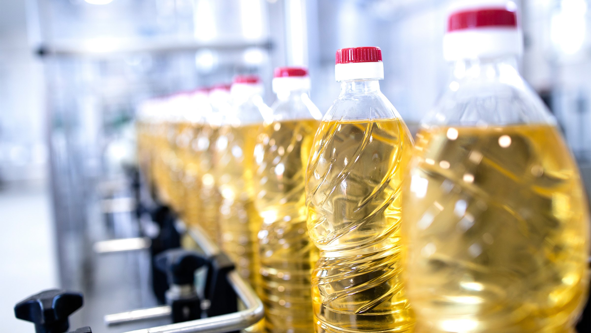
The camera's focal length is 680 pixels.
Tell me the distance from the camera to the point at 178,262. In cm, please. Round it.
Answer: 63 cm or so.
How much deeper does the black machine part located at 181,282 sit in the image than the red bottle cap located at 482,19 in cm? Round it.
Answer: That's about 26 cm.
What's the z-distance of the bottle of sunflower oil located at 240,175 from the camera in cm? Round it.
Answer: 72 cm.
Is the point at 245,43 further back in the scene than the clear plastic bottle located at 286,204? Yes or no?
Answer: yes
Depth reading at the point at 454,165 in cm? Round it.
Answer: Approximately 38 cm.
